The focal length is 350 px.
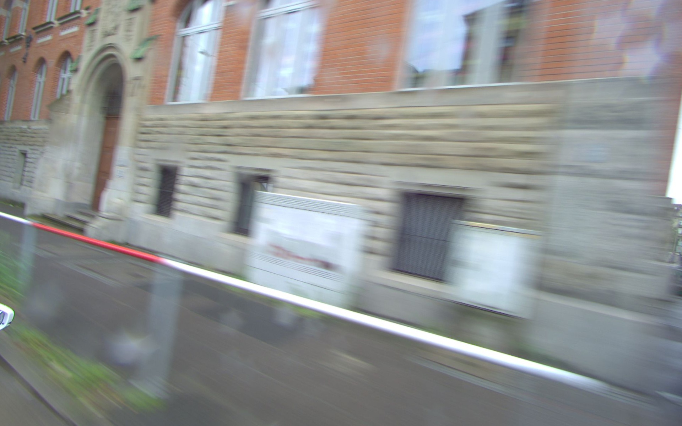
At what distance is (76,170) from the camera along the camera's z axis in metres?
11.2

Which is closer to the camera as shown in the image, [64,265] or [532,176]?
[532,176]

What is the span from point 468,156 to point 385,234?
1.60 metres

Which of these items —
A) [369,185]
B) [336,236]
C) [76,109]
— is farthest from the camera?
[76,109]

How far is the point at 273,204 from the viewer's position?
582cm

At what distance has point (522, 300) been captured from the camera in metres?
4.20

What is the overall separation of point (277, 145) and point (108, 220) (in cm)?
530

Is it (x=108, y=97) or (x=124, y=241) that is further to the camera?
(x=108, y=97)

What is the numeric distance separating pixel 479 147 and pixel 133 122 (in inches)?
344

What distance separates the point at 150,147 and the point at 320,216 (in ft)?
19.9

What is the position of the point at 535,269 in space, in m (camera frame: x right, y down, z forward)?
(2.29, 0.53, 4.17)

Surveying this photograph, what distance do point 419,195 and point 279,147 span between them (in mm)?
2920

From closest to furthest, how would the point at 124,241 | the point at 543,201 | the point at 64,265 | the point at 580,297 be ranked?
the point at 580,297 → the point at 543,201 → the point at 64,265 → the point at 124,241

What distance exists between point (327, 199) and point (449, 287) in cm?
240

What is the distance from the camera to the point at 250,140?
7.09 metres

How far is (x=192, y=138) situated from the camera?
8.08 m

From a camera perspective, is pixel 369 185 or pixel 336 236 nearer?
pixel 336 236

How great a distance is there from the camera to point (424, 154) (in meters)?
5.15

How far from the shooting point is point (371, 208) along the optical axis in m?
5.47

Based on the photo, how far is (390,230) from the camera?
547 cm

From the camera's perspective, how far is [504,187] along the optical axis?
14.9 feet

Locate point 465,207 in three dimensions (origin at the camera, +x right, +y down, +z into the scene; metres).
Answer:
(1.77, -0.21, 5.08)

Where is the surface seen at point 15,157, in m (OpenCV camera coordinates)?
(-15.62, -3.00, 16.73)
